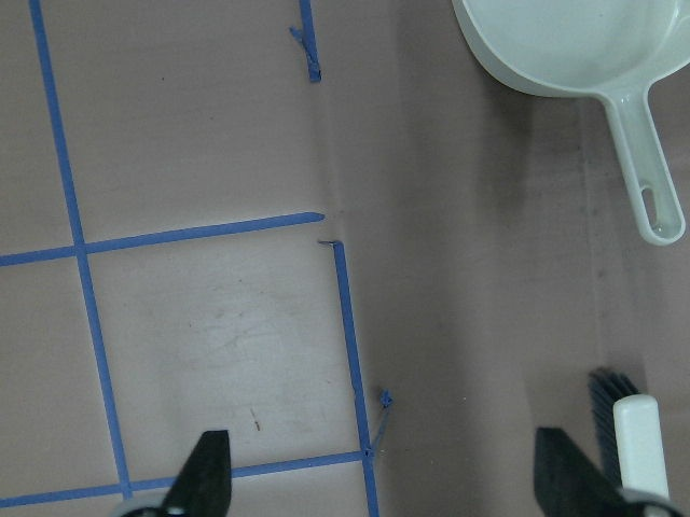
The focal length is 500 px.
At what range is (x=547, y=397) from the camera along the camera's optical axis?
489 millimetres

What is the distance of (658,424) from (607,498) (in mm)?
399

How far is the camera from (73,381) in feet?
1.576

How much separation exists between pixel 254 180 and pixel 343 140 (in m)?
0.090

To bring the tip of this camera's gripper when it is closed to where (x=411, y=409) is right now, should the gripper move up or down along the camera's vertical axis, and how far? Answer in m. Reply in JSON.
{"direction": "down", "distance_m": 0.088}

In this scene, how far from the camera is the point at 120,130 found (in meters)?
0.459

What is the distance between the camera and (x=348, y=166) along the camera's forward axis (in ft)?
1.526

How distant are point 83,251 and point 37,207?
0.058 meters

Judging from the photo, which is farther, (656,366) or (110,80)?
(656,366)

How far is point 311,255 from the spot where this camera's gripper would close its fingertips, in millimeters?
322

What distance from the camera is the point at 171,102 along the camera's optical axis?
0.457 metres

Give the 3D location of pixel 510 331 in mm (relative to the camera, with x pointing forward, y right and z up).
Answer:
(482, 157, -68)

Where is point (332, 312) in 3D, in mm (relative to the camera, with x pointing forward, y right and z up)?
(478, -14, -50)

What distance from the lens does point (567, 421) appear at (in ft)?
1.613

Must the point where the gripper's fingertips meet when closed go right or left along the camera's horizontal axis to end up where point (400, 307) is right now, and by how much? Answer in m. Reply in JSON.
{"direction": "right", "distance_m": 0.038}

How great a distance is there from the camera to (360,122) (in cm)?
46.2

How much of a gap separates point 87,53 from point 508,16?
1.255 ft

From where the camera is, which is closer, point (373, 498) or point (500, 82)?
point (500, 82)

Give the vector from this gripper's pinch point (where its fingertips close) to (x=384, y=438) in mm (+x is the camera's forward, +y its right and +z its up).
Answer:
(330, 23, -118)

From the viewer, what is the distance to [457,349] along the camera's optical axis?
48.3 cm

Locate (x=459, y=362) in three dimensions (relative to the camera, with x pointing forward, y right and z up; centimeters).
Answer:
(48.4, 10.8, -9.9)

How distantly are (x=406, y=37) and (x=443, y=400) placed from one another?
34.4 cm

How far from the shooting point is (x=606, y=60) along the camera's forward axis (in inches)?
17.96

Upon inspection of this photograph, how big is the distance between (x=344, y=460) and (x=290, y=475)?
0.055m
